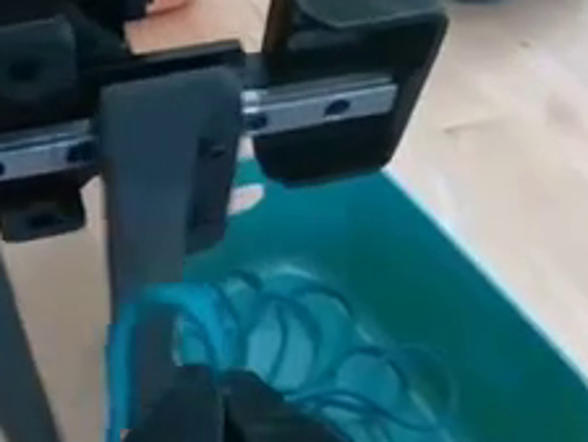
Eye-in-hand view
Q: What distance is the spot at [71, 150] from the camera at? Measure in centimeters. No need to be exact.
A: 18 centimeters
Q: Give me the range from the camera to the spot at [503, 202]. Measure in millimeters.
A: 416 millimeters
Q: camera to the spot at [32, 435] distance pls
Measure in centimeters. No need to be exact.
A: 14 centimeters
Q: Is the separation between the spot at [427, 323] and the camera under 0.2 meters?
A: nope
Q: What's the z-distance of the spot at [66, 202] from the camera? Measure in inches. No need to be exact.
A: 8 inches
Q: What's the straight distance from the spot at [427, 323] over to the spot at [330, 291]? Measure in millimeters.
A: 44 millimeters
